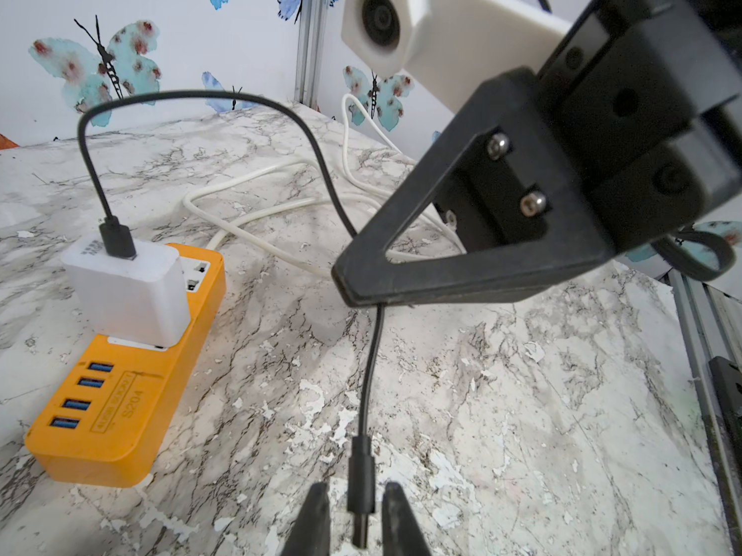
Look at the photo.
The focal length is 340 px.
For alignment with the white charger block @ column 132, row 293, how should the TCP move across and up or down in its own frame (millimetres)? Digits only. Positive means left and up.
+114, +14
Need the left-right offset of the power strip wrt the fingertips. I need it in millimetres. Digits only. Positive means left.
+125
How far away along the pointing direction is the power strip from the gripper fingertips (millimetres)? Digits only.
57
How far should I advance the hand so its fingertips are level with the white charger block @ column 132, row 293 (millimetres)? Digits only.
96
